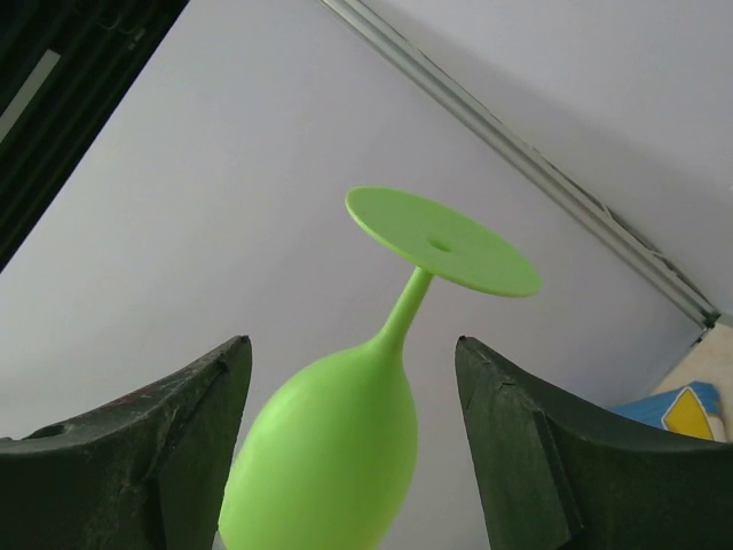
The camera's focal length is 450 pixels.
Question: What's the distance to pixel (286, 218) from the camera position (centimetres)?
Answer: The camera is 68.5 cm from pixel (286, 218).

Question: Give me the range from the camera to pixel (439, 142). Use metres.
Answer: The camera is 0.680 m from pixel (439, 142).

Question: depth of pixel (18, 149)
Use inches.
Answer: 72.7 in, roughly.

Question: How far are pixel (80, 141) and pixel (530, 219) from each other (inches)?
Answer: I get 83.0 in.

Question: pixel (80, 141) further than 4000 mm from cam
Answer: No.

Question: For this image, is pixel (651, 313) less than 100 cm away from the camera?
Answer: Yes.

